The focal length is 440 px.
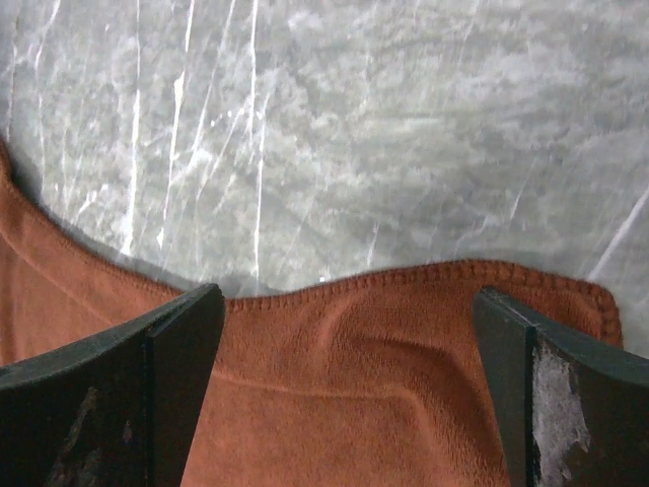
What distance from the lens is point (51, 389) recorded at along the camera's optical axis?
0.237 ft

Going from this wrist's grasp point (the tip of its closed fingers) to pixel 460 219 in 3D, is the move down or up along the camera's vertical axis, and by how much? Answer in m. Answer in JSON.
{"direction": "up", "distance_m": 0.026}

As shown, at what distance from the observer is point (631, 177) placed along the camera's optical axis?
12.0 cm

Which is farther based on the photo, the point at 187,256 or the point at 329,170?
the point at 187,256

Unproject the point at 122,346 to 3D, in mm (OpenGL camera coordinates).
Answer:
(-41, -21, -94)

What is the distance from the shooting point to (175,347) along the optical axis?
0.12m

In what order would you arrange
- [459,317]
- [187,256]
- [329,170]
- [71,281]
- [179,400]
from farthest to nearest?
[71,281]
[187,256]
[329,170]
[459,317]
[179,400]

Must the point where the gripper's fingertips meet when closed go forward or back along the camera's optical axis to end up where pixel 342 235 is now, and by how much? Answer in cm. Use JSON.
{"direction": "forward", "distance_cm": 3.5}

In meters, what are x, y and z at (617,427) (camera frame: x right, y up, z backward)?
(0.043, -0.027, -0.061)

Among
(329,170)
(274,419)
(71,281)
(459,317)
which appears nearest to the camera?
(459,317)

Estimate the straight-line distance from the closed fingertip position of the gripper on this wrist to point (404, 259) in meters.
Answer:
0.03

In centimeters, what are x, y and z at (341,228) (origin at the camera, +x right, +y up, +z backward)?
(0.7, 0.6, -18.4)

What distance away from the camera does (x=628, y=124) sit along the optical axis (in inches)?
4.74

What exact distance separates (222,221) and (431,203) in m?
0.12

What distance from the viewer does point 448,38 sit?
0.15 m

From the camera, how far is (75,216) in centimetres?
32.2

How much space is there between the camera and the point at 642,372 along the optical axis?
6.8cm

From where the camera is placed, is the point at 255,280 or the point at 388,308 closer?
the point at 388,308

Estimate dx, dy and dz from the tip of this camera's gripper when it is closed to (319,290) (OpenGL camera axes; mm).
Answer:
(-10, -2, -41)

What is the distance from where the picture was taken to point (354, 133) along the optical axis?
179 millimetres

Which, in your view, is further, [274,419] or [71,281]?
[71,281]

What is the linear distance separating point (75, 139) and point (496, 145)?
29.2cm

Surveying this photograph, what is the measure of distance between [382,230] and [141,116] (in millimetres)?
178

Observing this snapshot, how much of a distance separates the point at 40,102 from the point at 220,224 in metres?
0.22

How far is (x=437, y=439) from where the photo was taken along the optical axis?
0.15 meters

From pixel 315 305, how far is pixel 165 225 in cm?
11.5

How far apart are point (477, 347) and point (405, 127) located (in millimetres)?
85
